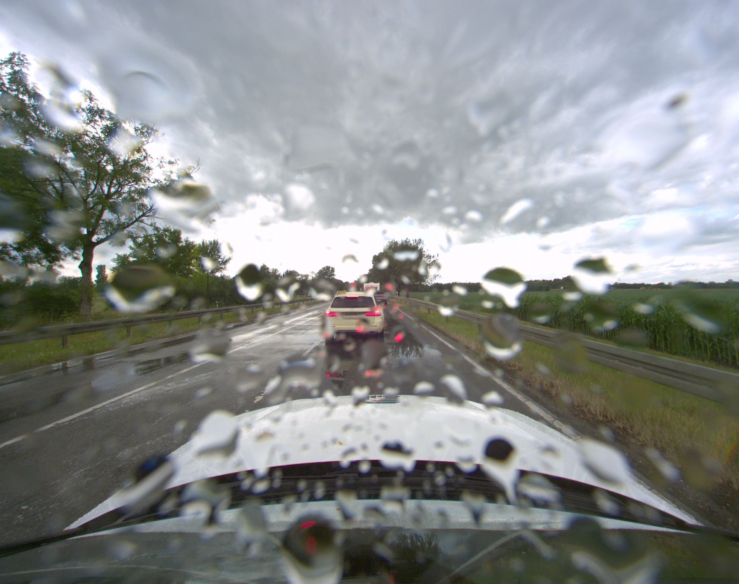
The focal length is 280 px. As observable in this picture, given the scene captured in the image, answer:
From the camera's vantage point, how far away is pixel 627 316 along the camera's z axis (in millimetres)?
11918

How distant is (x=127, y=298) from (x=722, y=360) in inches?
1901

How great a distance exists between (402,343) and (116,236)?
1589 cm

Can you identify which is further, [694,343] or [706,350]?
[706,350]

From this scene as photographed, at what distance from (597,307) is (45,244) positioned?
33.7 metres

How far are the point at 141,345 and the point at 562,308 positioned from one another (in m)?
19.5

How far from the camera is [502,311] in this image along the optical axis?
23.0 m

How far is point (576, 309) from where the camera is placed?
1508 cm

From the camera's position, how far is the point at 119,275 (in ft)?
125

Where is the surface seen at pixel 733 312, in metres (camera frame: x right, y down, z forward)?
(12.49, 0.69, 9.54)

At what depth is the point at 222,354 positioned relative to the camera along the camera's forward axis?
718 cm

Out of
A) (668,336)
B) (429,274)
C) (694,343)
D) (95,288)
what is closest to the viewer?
(694,343)

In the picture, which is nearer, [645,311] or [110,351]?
[110,351]

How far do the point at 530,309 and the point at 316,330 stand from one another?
17.3 meters

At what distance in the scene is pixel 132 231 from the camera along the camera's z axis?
49.9ft

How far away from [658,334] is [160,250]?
38130 millimetres

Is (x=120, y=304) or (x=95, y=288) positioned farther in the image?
(x=120, y=304)

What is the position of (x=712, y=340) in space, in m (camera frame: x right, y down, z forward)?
(10.90, 1.53, 8.84)

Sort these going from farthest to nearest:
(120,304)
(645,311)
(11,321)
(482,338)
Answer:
(120,304) → (11,321) → (645,311) → (482,338)

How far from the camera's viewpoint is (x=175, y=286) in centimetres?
3554

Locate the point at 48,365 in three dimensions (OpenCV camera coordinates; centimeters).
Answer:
(-740, 169, 664)

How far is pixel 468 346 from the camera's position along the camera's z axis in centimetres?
730

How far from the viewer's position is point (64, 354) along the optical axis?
7164mm
